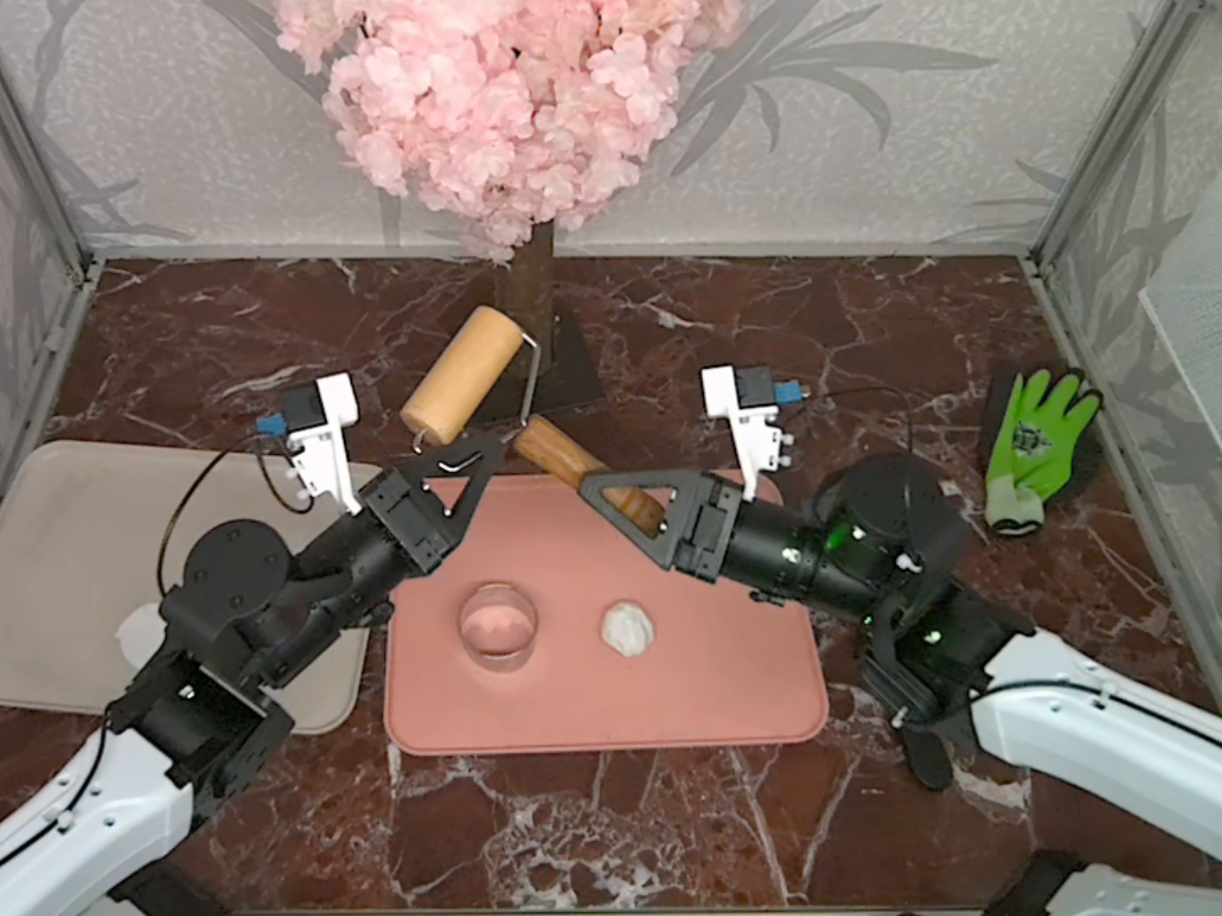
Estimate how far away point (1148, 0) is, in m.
1.025
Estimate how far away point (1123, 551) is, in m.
0.980
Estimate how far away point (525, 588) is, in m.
0.925
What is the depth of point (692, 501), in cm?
63.6
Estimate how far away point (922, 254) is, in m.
1.252
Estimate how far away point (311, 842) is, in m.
0.815
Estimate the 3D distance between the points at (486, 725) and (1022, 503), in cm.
55.5
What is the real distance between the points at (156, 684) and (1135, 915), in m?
0.582
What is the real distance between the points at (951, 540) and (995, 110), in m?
0.727
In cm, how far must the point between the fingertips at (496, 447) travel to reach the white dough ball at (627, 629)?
29.8
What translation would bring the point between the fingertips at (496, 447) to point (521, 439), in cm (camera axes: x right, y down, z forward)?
1.7, -0.6, 0.1
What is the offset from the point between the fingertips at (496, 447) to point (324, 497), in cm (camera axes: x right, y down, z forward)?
-10.8, 2.8, -3.7
